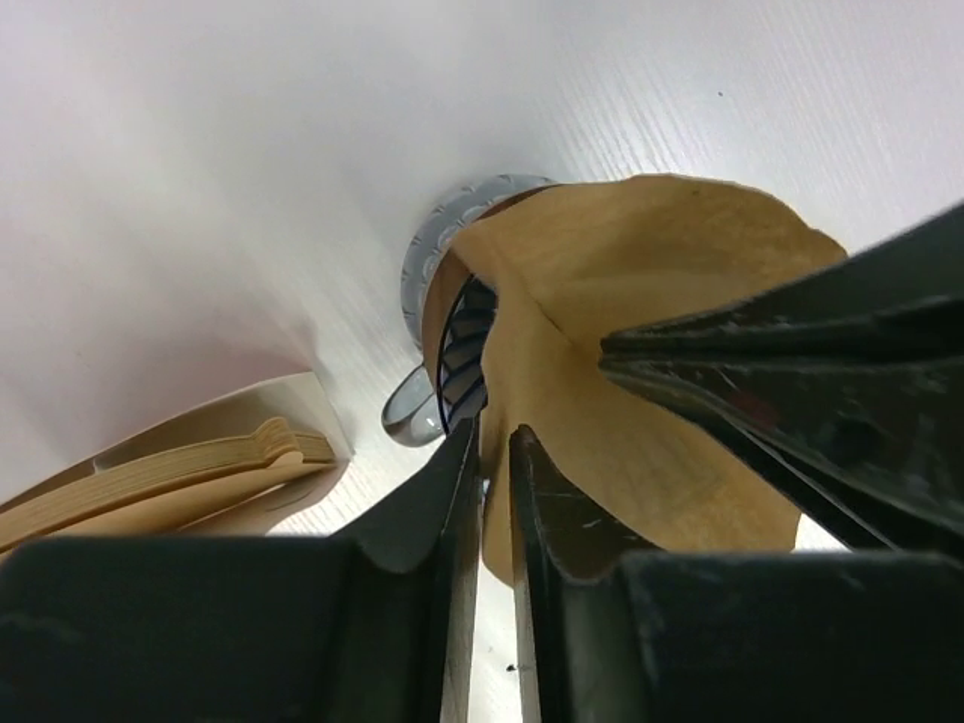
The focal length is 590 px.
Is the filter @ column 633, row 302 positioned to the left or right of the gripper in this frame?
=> Right.
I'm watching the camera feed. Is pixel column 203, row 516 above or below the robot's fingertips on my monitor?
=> Below.
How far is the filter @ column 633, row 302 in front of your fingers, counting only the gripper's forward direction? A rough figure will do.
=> 0.03 m.
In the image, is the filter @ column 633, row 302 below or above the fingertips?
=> Above.
